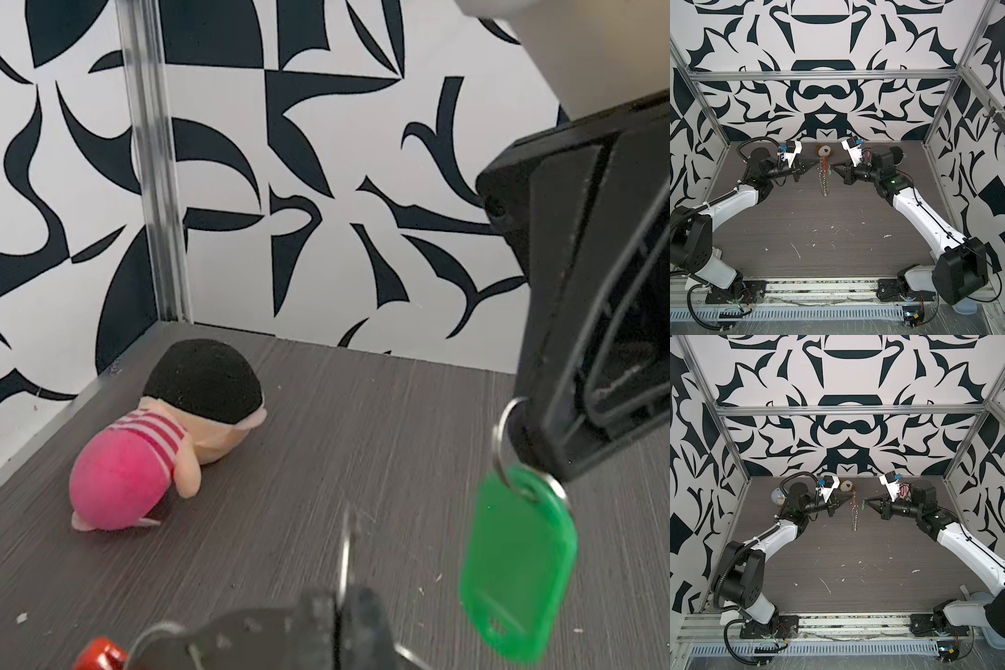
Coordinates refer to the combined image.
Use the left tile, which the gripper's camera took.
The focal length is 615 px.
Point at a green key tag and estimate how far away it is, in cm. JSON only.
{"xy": [517, 571], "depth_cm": 12.4}
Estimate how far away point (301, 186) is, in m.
0.760
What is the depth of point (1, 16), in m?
0.557
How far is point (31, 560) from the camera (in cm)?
47.8
